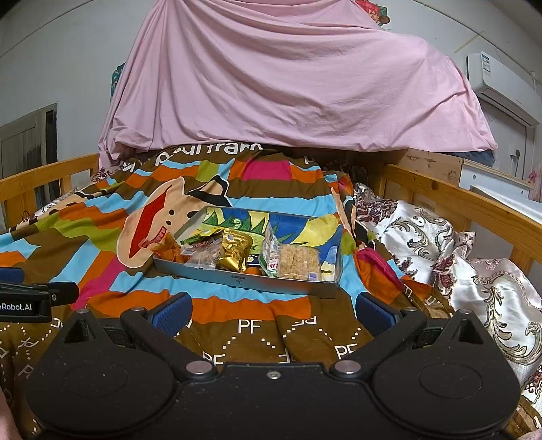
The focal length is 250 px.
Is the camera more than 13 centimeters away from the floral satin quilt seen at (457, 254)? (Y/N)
Y
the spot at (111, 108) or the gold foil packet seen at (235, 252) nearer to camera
gold foil packet seen at (235, 252)
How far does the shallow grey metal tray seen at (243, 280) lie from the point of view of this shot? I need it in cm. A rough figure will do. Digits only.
42
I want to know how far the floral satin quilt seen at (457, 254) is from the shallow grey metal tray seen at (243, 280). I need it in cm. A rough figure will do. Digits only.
36
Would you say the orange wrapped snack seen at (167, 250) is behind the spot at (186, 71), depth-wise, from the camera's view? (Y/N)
N
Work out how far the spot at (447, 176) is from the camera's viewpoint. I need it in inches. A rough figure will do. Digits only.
21
